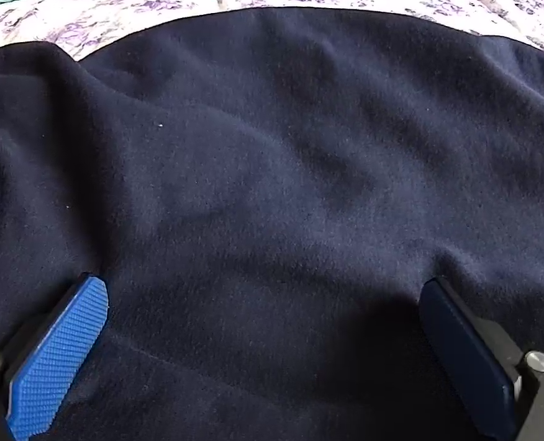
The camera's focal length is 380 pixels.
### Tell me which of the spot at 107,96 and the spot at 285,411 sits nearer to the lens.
spot at 285,411

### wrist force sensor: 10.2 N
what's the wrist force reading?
The wrist force sensor reads 10.2 N.

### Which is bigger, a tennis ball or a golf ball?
A tennis ball

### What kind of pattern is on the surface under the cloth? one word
Floral

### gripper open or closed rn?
It's open, with the two fingers well apart.

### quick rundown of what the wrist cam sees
A dark navy cloth with soft wrinkles fills most of the view. A strip of pale patterned fabric with purplish markings shows along the top edge. Two gripper fingers come in from the lower corners, a bright blue one on the left and a darker one on the right.

